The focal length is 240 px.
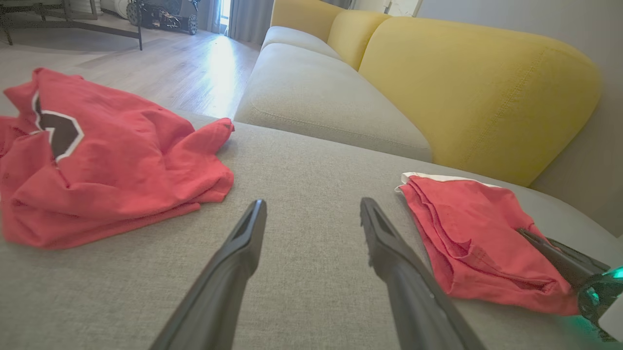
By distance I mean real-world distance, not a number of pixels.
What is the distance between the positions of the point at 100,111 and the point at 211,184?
106 millimetres

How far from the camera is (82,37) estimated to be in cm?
161.8

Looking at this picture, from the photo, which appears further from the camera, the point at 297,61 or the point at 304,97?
the point at 297,61

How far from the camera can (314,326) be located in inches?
6.48

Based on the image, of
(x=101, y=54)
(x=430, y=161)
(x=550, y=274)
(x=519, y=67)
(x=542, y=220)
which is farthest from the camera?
(x=101, y=54)

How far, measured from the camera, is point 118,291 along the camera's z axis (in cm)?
14.9

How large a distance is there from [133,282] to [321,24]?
9.440 ft

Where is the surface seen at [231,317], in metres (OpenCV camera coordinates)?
(-0.022, 0.037, 0.066)

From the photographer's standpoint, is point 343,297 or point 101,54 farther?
point 101,54

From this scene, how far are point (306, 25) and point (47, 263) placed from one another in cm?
289.0

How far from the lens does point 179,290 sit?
0.159 meters

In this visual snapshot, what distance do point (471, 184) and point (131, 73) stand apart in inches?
69.38

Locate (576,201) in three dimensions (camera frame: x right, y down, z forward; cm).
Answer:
(73.3, 4.4, 62.2)

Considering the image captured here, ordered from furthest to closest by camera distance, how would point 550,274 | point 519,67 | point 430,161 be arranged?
1. point 430,161
2. point 519,67
3. point 550,274

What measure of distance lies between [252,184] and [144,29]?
9.990 feet

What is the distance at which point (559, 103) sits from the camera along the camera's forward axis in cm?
55.3

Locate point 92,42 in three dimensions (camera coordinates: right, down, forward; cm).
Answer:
(-156.0, -102.1, 159.3)

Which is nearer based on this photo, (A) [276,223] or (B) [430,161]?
(A) [276,223]

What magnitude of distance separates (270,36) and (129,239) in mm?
1961

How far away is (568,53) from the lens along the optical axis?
51.4cm

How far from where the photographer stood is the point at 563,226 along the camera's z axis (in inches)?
15.59

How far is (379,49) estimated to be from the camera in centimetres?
125.8

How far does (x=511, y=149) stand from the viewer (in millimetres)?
626
